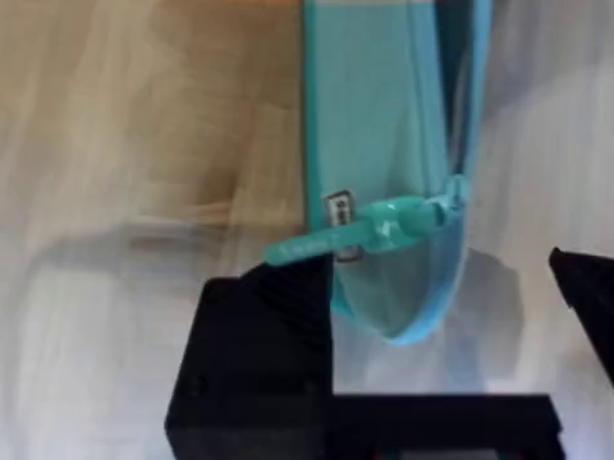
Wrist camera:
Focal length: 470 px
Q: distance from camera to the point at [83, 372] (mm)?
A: 234mm
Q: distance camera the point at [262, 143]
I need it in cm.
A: 26.0cm
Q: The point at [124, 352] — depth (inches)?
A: 9.4in
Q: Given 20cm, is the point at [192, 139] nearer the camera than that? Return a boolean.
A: false
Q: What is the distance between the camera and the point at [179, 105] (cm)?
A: 25.4cm
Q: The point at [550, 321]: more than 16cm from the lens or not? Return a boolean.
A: true
